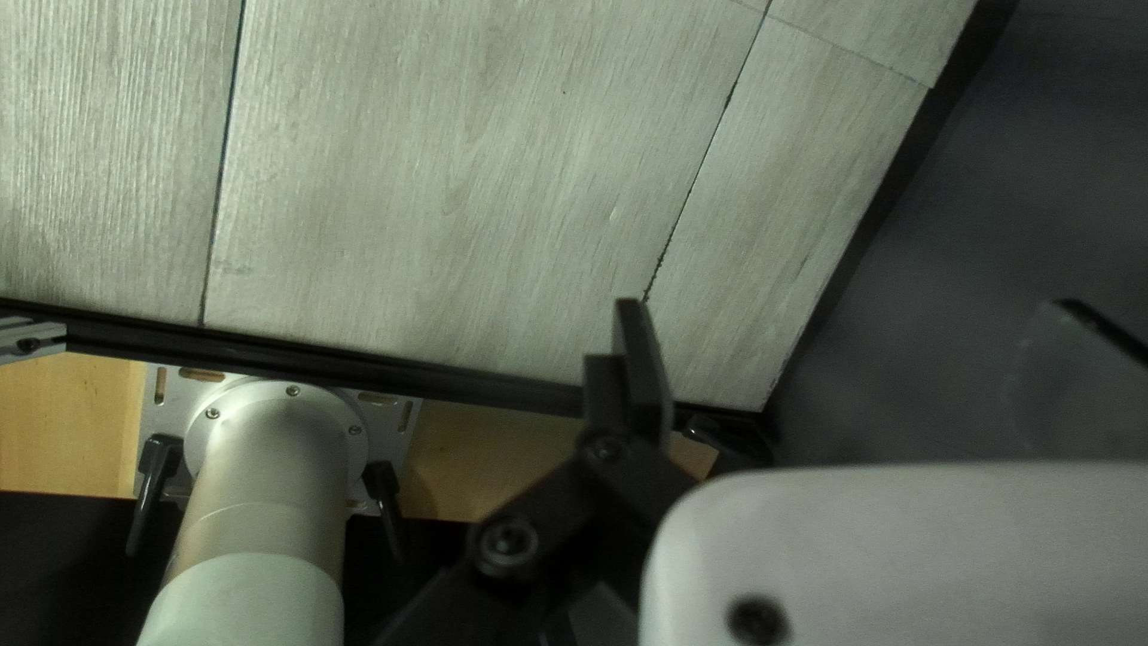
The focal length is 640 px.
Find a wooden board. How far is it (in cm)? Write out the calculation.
Position in the image: (791, 173)
Opposite edges: (693, 400), (846, 51)
Apparent size = √((846 - 693)² + (400 - 51)²) = 381 px
Actual size ≈ 29.4 cm
Distance from the camera = focal length · actual size / apparent size = 640 · 29.4 / 381 = 49.4 cm
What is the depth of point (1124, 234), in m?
0.40
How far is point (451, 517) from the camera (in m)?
0.56
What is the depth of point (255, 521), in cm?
34.9
